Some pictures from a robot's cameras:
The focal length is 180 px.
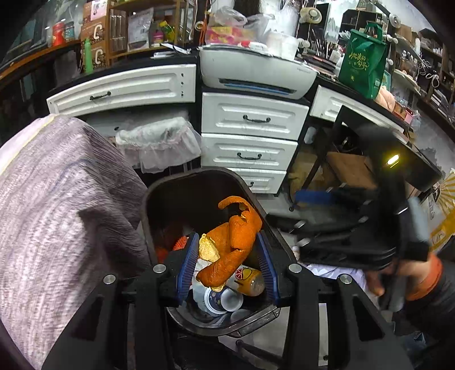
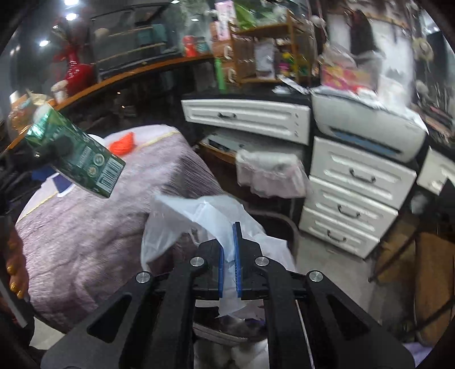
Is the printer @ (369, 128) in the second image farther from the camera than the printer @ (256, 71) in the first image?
No.
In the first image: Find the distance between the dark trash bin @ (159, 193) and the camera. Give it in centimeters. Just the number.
33.1
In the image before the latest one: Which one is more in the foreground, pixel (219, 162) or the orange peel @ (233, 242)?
orange peel @ (233, 242)
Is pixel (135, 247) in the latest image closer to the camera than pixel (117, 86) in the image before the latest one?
Yes.
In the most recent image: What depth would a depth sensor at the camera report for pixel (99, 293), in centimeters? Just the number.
15.4
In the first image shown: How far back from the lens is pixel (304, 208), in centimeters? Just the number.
97.7
